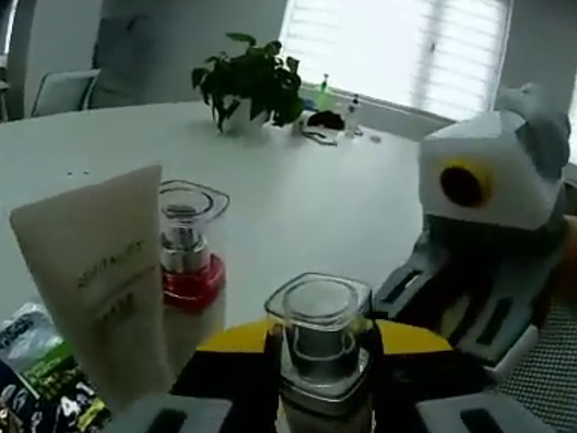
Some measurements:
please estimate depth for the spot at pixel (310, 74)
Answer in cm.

About 231.0 cm

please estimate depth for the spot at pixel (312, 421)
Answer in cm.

About 9.0 cm

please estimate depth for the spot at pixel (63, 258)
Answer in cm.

About 7.4 cm

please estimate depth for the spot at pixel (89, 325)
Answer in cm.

About 8.6 cm

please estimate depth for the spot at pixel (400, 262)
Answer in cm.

About 44.1 cm

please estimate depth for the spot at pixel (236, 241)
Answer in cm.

About 42.7 cm

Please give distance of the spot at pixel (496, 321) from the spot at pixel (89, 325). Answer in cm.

About 15.9 cm

